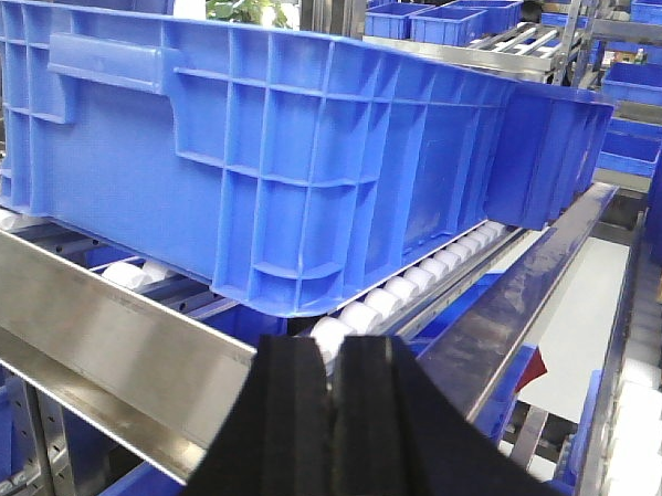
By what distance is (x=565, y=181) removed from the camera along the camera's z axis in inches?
26.56

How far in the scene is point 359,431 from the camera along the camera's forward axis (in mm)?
85

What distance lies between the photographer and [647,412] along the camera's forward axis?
12.72 inches

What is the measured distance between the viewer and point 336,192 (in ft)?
1.081

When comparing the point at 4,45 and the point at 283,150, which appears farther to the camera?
the point at 4,45

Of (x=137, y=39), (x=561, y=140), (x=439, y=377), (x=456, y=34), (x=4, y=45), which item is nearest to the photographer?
(x=439, y=377)

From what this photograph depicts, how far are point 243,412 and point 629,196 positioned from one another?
1.064m

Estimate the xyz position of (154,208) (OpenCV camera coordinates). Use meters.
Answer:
(-0.121, -0.028, 0.375)

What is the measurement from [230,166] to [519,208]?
17.80 inches

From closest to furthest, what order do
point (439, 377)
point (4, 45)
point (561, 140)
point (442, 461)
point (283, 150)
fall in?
point (442, 461), point (439, 377), point (283, 150), point (4, 45), point (561, 140)

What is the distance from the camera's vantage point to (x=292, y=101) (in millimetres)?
296

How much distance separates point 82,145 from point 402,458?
38.2cm

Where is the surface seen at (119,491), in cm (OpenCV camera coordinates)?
(-27.0, 31.1, 72.2)

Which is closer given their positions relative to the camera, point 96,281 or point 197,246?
point 96,281

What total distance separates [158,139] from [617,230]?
0.907m

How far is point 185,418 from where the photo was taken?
294mm

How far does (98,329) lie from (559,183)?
555mm

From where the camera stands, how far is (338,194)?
331mm

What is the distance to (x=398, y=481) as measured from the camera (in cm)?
7.6

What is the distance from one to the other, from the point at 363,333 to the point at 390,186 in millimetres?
108

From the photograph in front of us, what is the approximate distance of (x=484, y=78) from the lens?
0.495m

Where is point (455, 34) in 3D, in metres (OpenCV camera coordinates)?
(0.665, -1.138, 2.892)

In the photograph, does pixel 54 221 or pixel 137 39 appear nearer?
pixel 137 39
